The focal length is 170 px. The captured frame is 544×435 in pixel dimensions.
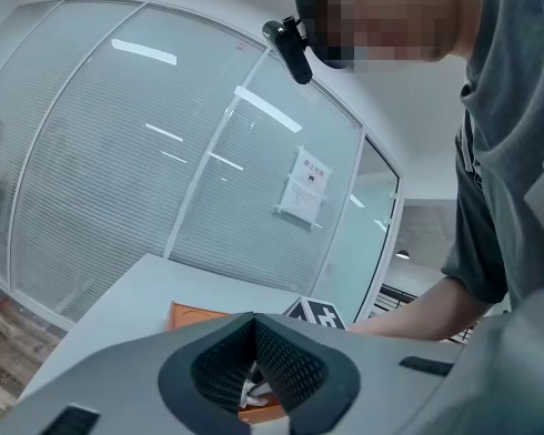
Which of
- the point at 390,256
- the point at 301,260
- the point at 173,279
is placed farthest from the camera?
the point at 390,256

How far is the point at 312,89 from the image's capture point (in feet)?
3.981

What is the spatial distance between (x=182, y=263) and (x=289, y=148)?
3.322 ft

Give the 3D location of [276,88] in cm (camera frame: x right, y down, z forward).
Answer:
(5.4, -94.4, 106.1)

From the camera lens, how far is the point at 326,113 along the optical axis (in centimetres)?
128.4

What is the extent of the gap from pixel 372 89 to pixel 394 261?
263.52 inches

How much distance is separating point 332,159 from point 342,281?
1.148 meters

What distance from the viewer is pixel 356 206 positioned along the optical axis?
1549 mm

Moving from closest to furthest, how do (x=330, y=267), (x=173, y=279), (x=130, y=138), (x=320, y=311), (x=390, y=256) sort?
(x=320, y=311), (x=173, y=279), (x=130, y=138), (x=330, y=267), (x=390, y=256)

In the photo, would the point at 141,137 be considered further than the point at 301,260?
No

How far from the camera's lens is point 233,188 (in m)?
0.968

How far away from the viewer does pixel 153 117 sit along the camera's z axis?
0.731 meters

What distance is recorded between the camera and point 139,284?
43.2 cm

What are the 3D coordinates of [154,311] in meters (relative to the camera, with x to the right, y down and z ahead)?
(-0.318, 0.258, 0.355)

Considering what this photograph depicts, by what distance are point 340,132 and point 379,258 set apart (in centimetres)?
148.7

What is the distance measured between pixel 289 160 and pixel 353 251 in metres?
1.104

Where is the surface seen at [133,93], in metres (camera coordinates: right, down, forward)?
(-0.776, -0.738, 0.657)

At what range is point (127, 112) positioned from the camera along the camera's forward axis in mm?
655

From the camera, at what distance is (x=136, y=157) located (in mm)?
707

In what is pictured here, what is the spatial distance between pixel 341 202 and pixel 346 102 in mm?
983

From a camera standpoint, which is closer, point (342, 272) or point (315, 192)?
point (315, 192)

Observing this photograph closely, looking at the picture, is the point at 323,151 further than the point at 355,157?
No

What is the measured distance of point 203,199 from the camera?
0.890m
